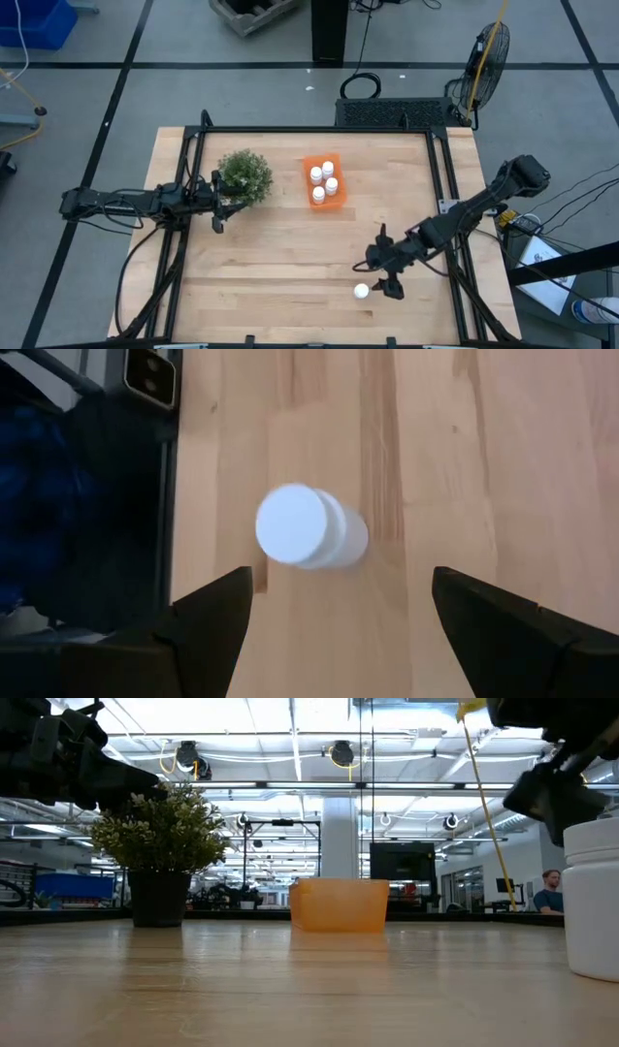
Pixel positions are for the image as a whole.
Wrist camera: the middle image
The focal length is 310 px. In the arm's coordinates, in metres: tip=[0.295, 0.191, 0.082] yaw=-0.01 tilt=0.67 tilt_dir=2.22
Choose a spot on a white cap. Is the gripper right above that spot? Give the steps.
White cap: at (293, 523)
Spot straight below the gripper: (390, 576)
Error right in the image ≈ -0.025 m
Error up in the image ≈ 0.023 m
Image right, in the arm's axes = (cos(yaw), sin(yaw)) = (cos(-0.01), sin(-0.01)) = (1.000, -0.010)
Image up, in the arm's axes = (-sin(yaw), cos(yaw)) = (0.010, 1.000)
Move = error right × image right + error up × image up = -0.025 × (1.000, -0.010) + 0.023 × (0.010, 1.000) = (-0.025, 0.023) m
Goal = tip + move = (0.295, 0.191) + (-0.025, 0.023) = (0.270, 0.214) m
Distance to move = √((-0.025)² + 0.023²) = 0.034 m
Lined up (within 0.02 m)? 0.034 ≥ 0.02, so no
